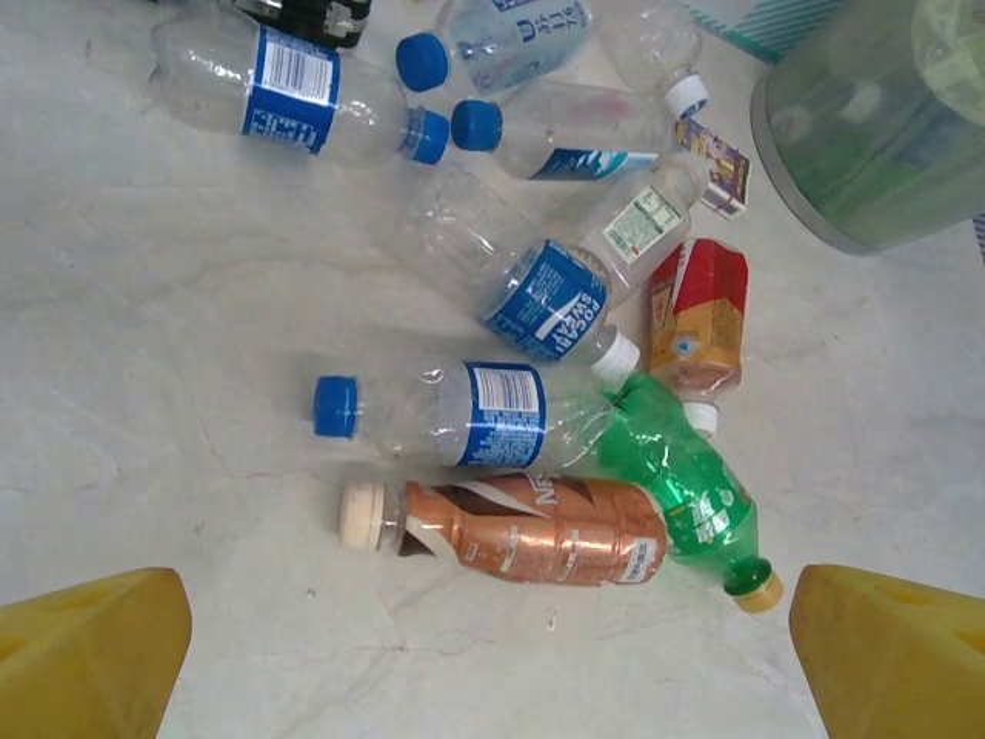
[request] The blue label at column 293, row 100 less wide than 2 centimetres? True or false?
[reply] False
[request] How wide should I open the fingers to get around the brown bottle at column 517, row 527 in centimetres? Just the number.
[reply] 4.9
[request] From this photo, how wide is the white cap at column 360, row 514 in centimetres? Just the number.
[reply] 2.0
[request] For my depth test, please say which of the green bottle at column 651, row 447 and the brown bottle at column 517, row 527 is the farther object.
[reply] green bottle
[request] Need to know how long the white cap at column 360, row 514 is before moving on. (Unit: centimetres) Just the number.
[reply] 3.0
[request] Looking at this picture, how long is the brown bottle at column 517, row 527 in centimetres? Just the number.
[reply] 16.3
